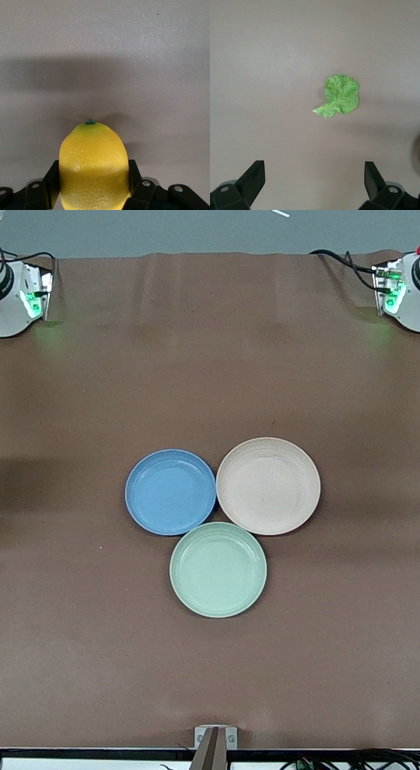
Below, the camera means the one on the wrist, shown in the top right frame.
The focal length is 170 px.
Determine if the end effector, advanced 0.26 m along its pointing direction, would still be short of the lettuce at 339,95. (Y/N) Y.
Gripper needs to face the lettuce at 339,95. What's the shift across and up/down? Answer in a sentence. Shift 0.057 m right and 0.063 m up.
